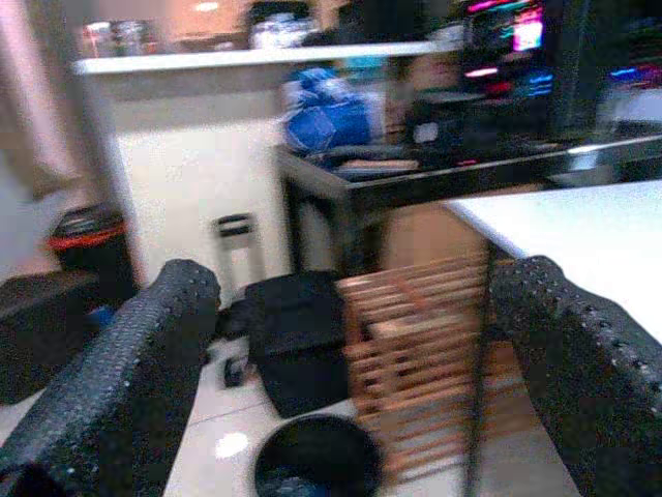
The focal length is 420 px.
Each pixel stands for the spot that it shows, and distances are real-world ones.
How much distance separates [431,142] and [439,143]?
0.019 m

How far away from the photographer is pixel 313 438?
893 millimetres

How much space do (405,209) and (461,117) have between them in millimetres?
311

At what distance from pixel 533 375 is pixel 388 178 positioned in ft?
2.899

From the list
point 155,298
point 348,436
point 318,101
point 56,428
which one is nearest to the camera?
point 56,428

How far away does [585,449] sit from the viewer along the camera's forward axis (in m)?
0.073

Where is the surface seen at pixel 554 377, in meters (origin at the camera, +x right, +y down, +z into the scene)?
(0.043, 0.027, 0.081)

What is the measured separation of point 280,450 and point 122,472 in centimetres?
90.5

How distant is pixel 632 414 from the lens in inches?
2.45

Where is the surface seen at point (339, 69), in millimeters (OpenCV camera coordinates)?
(26, -513, 1277)

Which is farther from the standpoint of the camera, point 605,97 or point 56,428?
point 605,97

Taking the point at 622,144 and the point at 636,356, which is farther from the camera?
the point at 622,144

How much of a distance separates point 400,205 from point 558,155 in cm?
41.2

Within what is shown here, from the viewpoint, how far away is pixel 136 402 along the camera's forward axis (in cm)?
6.4

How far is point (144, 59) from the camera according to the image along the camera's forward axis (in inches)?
45.60

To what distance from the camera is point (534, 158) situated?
39.61 inches

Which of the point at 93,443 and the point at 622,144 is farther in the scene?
the point at 622,144

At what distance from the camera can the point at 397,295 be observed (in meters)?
0.932

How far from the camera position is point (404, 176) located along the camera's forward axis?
37.29 inches

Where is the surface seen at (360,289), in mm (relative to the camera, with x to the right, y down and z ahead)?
(67, 114, 965)

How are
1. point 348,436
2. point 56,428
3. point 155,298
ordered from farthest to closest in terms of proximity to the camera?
1. point 348,436
2. point 155,298
3. point 56,428

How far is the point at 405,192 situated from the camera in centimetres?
96.3

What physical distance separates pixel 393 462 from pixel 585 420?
3.157 feet
